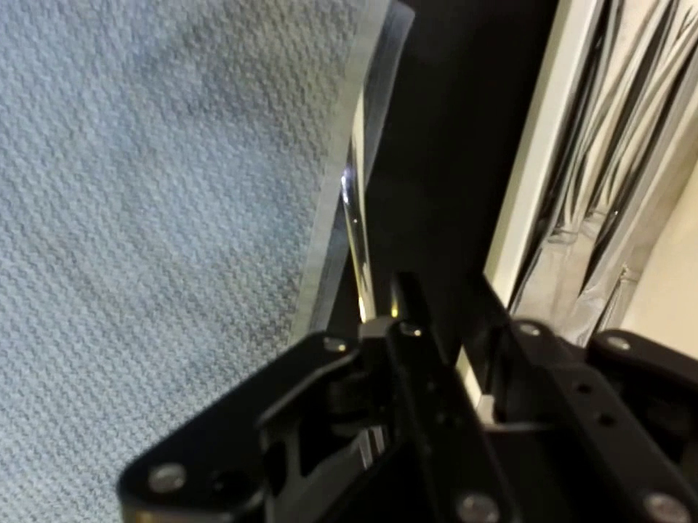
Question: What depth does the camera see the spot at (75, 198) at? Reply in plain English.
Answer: It's about 19.1 centimeters away.

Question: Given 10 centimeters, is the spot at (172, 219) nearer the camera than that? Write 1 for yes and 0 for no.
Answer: 0

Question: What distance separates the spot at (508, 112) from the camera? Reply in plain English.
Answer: Its depth is about 21.2 centimeters.

